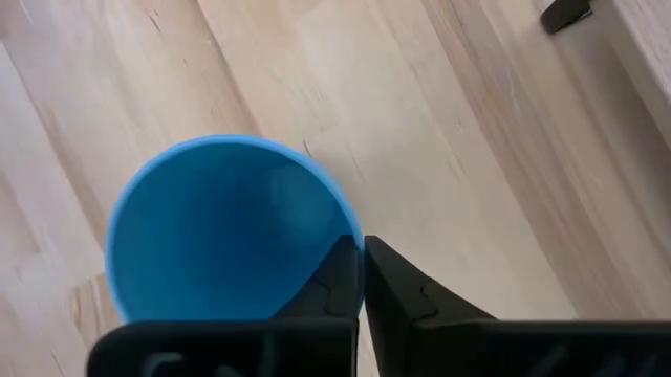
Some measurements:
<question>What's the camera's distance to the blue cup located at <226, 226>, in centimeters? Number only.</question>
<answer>15.7</answer>
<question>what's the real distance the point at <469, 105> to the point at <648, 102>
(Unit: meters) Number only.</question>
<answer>0.072</answer>
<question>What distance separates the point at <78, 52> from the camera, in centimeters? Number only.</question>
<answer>22.4</answer>
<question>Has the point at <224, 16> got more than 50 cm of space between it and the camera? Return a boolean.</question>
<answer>false</answer>
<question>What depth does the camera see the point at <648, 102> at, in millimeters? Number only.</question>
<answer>138</answer>
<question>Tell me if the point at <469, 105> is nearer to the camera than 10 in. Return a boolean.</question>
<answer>true</answer>
